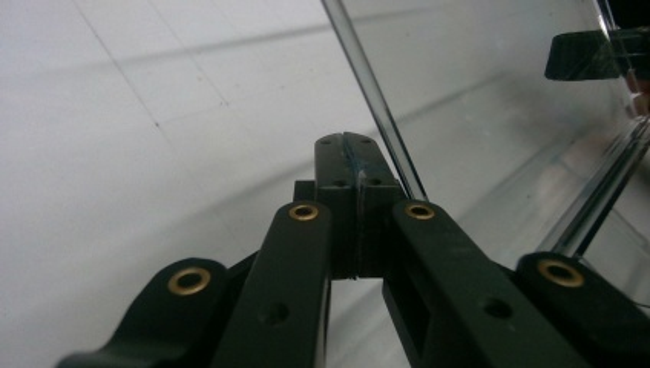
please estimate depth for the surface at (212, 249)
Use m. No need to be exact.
0.11 m.
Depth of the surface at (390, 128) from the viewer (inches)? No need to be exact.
7 in.
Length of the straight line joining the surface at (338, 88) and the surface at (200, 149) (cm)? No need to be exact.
8 cm.
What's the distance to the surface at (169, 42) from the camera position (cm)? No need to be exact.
15 cm.
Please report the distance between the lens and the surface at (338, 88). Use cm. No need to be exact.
17 cm.
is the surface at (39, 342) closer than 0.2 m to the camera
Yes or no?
Yes.
